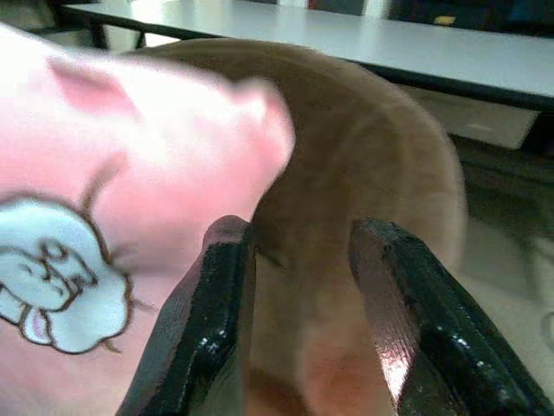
- What distance separates the spot at [226, 334] from the camera in centimeters?
- around 5.9 cm
- In this picture, how far from the camera is the spot at [43, 256] in centimeters?
- around 16.0 cm
- Determine whether the spot at [435, 38] is positioned farther from the camera than the spot at [93, 195].
- yes
- What's nearer the camera in this picture, the spot at [48, 296] or the spot at [396, 172]?
- the spot at [48, 296]
- What depth does the camera see the spot at [77, 231] at in centimeters?
- around 15.9 cm
- Taking depth into account, what's the distance between the spot at [93, 195] and the spot at [48, 296] in centimeters?
- around 5.4 cm
